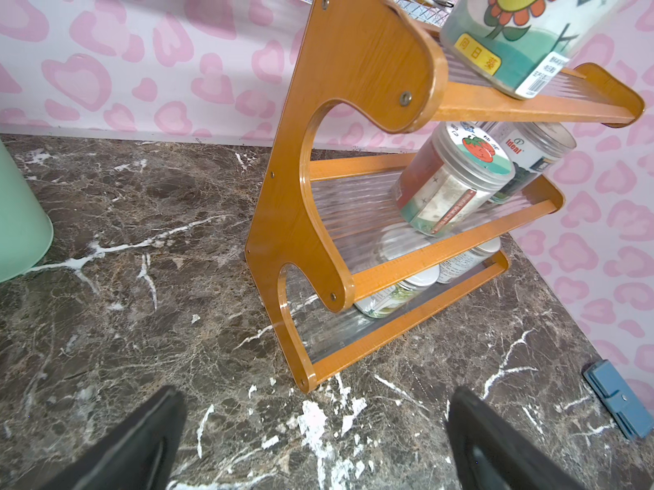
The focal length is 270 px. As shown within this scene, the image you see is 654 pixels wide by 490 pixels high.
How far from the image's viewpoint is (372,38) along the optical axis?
0.465 feet

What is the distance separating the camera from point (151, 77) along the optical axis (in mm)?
385

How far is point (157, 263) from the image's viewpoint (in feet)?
1.08

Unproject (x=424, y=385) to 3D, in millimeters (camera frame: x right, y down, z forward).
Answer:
(134, 183, 390)

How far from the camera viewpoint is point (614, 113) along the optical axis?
342 mm

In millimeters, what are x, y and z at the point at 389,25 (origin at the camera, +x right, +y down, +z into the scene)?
(30, -99, 133)

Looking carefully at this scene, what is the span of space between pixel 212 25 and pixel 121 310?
36.3cm

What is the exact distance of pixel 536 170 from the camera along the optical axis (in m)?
0.36

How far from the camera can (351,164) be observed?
12.62 inches

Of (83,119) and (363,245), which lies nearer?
(363,245)

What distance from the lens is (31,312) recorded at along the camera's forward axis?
0.26 metres

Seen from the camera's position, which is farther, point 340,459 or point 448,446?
point 448,446

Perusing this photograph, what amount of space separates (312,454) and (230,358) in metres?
0.13

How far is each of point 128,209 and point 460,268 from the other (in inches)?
19.34

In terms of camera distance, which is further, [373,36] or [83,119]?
[83,119]

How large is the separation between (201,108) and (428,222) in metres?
0.40

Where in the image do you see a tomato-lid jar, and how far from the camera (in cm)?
(451, 187), 26.3 cm

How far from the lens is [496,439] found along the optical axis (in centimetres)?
7.5
